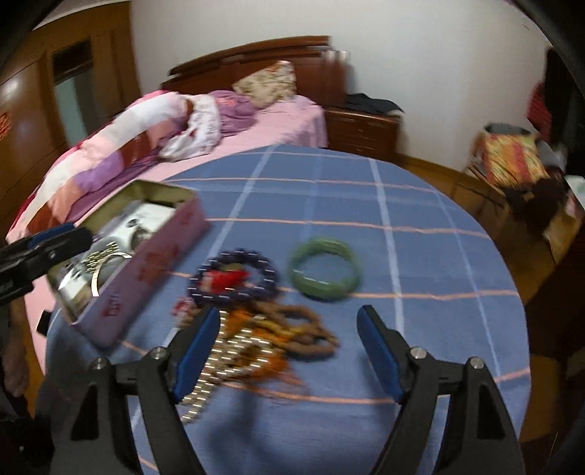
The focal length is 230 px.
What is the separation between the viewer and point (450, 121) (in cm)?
123.3

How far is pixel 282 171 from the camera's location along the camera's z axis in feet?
1.095

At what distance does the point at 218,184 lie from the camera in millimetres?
324

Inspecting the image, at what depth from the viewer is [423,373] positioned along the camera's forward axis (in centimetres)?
5.7

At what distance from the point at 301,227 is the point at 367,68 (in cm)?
184.9

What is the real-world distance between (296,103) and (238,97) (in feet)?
1.544

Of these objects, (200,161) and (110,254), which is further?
(200,161)

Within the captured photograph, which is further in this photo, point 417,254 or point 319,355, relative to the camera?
point 417,254

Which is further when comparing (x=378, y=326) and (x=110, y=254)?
(x=110, y=254)

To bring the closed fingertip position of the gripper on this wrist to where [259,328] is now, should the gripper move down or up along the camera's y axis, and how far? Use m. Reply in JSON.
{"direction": "down", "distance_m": 0.019}

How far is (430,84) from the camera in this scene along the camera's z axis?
3.642 feet

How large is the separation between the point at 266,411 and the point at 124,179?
1.017 meters

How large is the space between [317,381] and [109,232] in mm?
326

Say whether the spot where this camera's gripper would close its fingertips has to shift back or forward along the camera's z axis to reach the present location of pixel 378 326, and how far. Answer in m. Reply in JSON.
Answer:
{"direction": "back", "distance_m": 0.041}

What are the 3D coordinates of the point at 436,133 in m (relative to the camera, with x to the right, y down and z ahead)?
(1.267, -0.973, 1.377)

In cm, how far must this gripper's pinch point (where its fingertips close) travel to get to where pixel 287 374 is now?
5.0

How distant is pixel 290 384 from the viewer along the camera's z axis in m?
0.135

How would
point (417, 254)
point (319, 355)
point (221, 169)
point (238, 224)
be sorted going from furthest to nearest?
point (221, 169)
point (238, 224)
point (417, 254)
point (319, 355)

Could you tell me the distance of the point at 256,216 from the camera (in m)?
0.267

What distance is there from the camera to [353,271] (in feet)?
0.653

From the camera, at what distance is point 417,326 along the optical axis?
6.03 inches

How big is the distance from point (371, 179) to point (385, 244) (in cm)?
13.5

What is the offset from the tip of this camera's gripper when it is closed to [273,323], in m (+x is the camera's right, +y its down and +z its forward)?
(-0.009, 0.015, 0.020)

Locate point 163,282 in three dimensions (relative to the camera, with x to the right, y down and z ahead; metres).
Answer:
(-0.126, 0.034, 0.207)

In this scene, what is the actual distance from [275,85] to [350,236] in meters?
1.568

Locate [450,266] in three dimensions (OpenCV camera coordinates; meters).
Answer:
(0.171, 0.017, 0.186)

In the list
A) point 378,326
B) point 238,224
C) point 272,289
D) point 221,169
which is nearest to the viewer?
point 378,326
